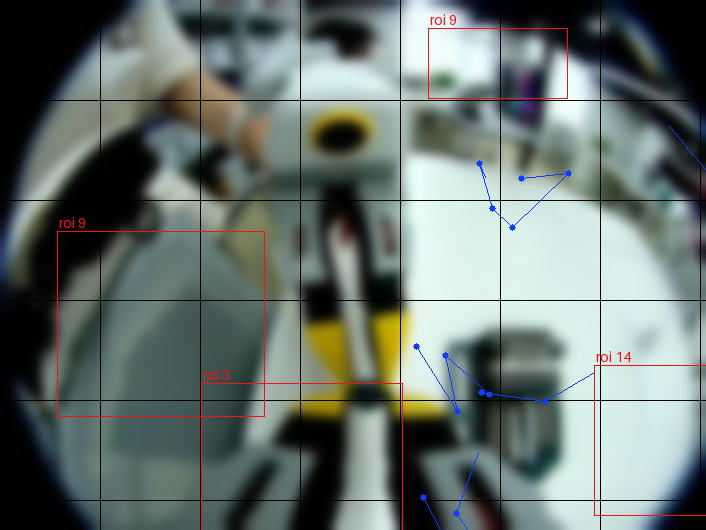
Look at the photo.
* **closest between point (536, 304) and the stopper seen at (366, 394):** the stopper seen at (366, 394)
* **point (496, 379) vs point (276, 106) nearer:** point (276, 106)
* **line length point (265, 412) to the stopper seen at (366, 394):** 129 mm
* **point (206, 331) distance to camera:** 187 mm
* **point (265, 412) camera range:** 181 mm
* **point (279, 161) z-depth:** 96 mm
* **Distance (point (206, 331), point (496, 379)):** 266 mm
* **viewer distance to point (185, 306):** 170 mm
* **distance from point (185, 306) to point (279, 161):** 166 mm
